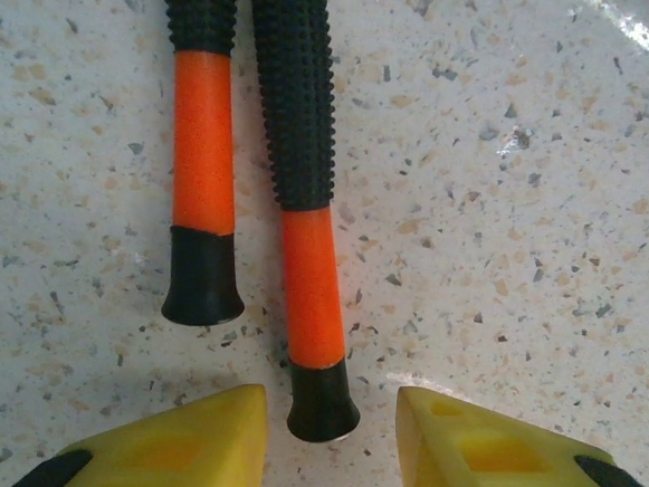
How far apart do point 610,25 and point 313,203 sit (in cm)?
7.0

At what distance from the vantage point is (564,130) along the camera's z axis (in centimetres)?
9.1

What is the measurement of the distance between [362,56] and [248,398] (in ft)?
0.227

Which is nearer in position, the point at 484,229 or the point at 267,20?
the point at 267,20

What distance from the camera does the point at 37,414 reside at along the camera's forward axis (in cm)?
9.8

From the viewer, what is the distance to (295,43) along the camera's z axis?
73 millimetres

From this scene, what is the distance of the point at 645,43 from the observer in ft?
0.289

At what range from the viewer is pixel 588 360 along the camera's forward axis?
10.6cm

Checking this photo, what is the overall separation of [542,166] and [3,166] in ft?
0.361

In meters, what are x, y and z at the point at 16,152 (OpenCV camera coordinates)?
(-0.060, -0.018, 0.084)

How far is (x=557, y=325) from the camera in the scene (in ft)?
0.337

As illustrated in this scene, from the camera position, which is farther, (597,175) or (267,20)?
(597,175)

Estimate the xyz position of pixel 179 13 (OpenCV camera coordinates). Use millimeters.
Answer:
(-24, -38, 71)

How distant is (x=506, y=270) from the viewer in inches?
3.87

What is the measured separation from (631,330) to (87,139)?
13.0 cm

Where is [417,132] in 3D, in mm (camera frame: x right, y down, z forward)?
(19, -23, 89)

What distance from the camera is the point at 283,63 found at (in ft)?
0.241

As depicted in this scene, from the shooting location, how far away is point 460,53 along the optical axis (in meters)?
0.086

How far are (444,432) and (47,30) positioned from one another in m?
0.099

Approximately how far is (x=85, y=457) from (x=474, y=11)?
0.333ft
